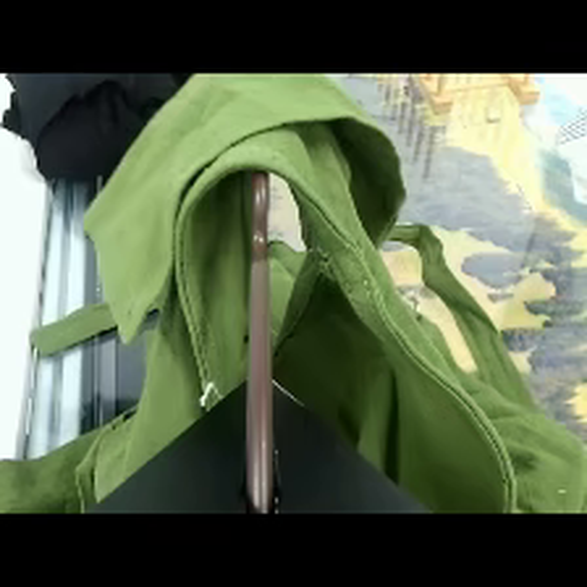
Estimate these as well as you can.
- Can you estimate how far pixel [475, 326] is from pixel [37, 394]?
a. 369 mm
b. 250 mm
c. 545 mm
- a.
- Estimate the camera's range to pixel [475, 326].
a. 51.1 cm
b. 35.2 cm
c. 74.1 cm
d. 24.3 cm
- a.
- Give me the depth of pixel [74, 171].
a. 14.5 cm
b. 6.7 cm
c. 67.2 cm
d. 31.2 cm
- c.
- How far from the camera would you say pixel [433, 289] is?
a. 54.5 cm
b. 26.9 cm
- a.
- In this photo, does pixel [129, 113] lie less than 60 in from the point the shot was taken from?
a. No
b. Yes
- b.
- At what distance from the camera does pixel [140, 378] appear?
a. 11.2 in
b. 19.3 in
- b.
